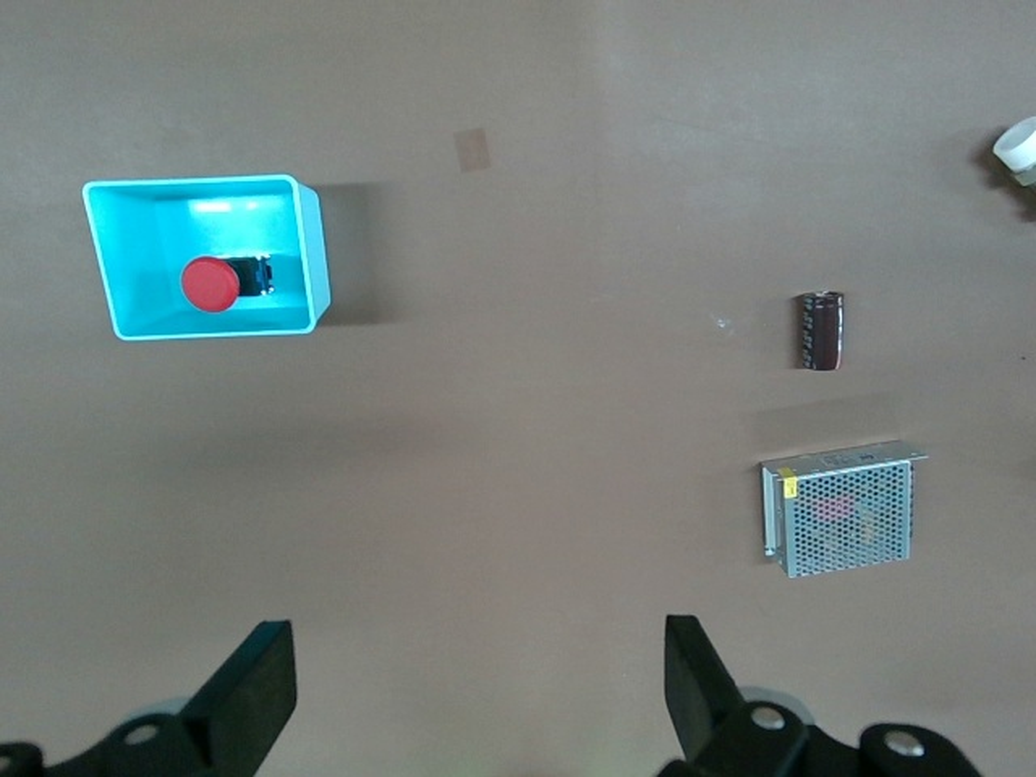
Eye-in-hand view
width across the red cap (centimeters) = 3.7
